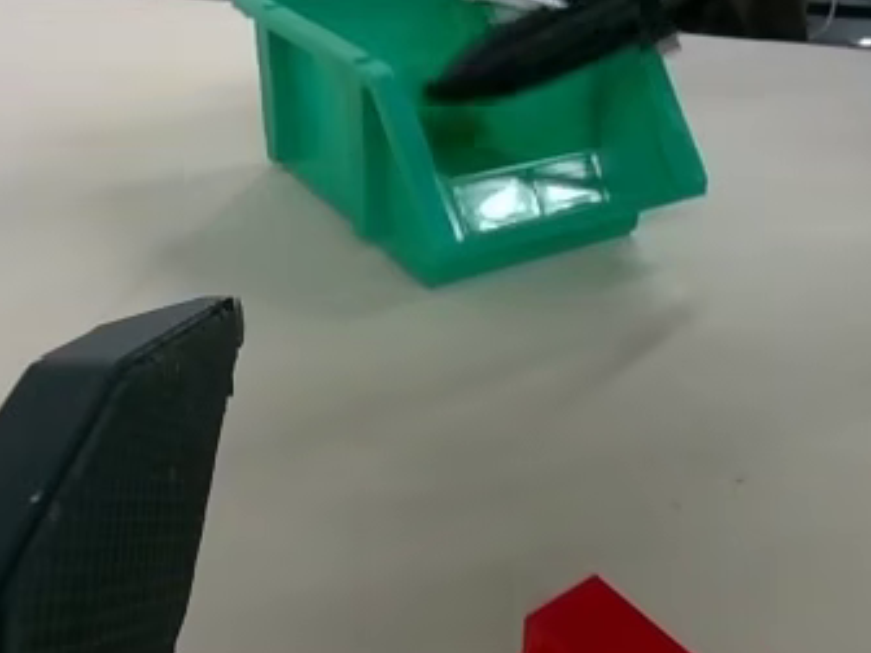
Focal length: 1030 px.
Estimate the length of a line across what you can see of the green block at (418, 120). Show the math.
Physical span ≈ 17.6 cm
Edge pixels: (272, 154), (661, 66)
Span in pixels = sqrt((661 - 272)^2 + (154 - 66)^2) = 399 px
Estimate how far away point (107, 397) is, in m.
0.072
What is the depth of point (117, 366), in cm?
7.5
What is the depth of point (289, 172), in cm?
45.9
